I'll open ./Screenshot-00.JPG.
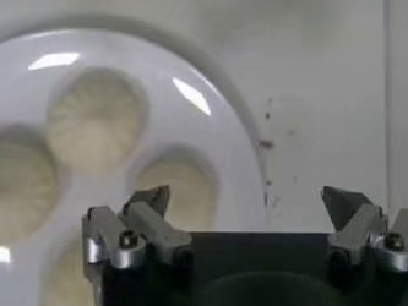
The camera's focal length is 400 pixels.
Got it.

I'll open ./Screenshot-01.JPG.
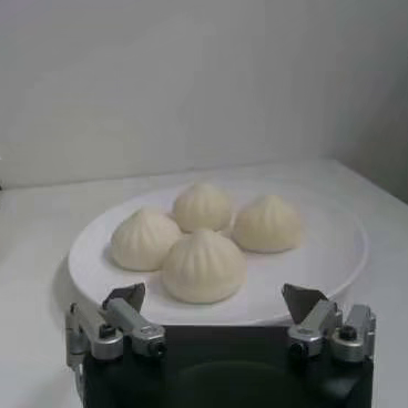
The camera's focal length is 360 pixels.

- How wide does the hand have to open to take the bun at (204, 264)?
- It measures about 7.2 centimetres.
